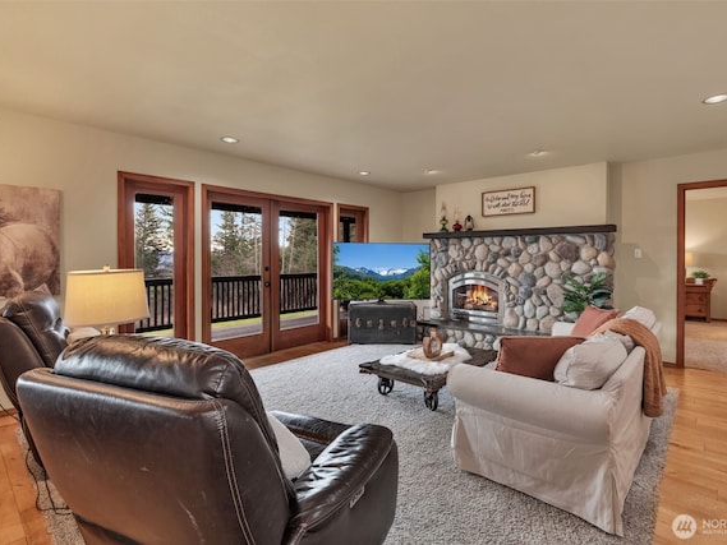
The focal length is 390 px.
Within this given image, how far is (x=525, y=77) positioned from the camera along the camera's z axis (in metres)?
2.41

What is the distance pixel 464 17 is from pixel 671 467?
270 centimetres

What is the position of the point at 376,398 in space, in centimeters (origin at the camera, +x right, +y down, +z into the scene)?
(11, 107, 326)

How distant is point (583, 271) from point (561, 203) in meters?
0.90

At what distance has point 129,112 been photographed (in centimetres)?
314

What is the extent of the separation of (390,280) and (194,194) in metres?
2.69

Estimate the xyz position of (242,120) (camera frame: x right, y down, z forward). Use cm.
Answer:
(-101, -127, 329)

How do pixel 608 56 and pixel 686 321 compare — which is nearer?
pixel 608 56

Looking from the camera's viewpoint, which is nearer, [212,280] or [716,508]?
[716,508]

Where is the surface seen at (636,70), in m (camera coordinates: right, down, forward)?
(1.67, -1.23, 2.29)

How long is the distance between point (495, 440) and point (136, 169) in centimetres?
383

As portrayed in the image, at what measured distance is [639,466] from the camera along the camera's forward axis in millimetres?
2161

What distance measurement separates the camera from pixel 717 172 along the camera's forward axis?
3.93 metres

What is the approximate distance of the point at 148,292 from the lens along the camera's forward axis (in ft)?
13.2

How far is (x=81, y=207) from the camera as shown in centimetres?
346

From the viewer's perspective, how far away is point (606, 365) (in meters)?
1.73

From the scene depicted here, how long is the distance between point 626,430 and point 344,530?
150 cm

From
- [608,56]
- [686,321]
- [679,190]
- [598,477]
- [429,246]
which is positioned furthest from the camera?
[686,321]

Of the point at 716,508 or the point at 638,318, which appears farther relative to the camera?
the point at 638,318

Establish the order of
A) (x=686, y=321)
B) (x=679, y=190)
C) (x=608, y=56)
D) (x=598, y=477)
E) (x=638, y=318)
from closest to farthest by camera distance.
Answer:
1. (x=598, y=477)
2. (x=608, y=56)
3. (x=638, y=318)
4. (x=679, y=190)
5. (x=686, y=321)

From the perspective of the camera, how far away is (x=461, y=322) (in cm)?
535

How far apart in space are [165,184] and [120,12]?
2.36m

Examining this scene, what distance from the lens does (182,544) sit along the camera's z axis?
2.82 feet
